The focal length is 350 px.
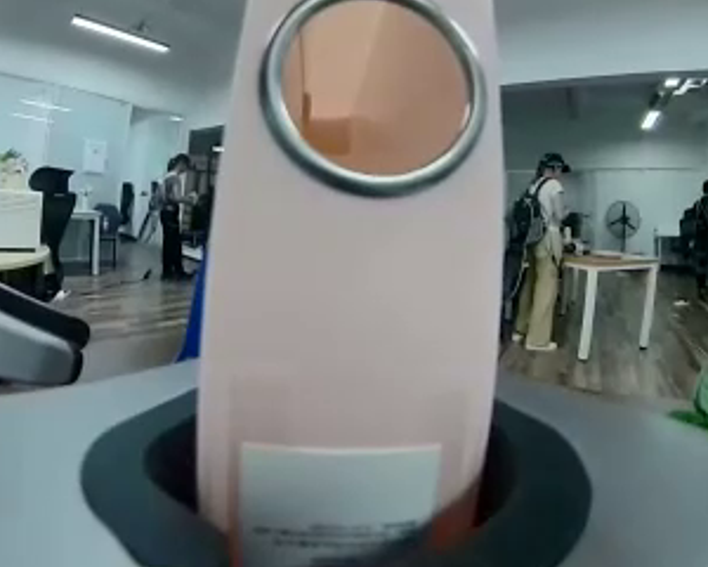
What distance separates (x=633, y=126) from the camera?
428.7 cm

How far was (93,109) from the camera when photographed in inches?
152.28

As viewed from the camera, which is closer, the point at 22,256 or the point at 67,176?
the point at 22,256

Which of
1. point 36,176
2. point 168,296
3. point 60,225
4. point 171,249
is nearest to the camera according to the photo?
point 36,176

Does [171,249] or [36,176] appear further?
[171,249]

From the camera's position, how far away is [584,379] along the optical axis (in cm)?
219.0

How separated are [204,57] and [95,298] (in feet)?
14.144

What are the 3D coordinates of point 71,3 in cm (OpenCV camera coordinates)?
(-398.2, -351.7, 304.3)

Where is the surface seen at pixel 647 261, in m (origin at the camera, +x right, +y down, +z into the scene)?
(2.279, -0.032, 2.381)

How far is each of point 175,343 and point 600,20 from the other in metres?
3.264

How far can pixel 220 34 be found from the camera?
4.369 m

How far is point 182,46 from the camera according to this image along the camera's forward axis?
448.2cm

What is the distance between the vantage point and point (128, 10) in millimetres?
3427

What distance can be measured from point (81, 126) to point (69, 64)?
896 millimetres

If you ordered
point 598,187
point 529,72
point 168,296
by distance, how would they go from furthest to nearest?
1. point 598,187
2. point 168,296
3. point 529,72

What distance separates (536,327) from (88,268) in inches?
194.87

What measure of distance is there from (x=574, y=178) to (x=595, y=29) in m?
3.702

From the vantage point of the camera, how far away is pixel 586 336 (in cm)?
245.1

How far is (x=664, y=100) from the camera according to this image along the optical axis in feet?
11.369

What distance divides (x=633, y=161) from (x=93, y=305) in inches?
277.43

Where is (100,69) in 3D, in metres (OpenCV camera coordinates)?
(-3.687, -2.793, 3.752)

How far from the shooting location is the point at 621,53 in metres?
1.877

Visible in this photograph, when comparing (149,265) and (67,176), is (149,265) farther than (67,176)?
Yes
